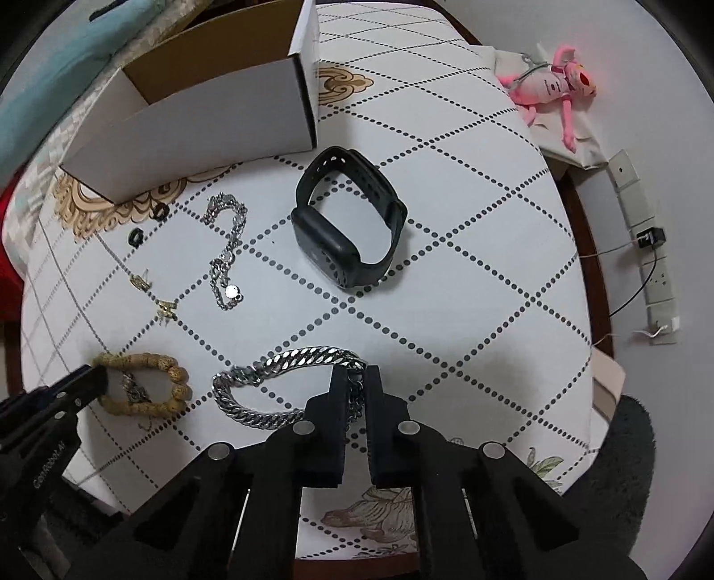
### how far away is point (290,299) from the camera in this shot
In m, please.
0.137

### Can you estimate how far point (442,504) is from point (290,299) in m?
0.114

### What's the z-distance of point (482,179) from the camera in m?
0.146

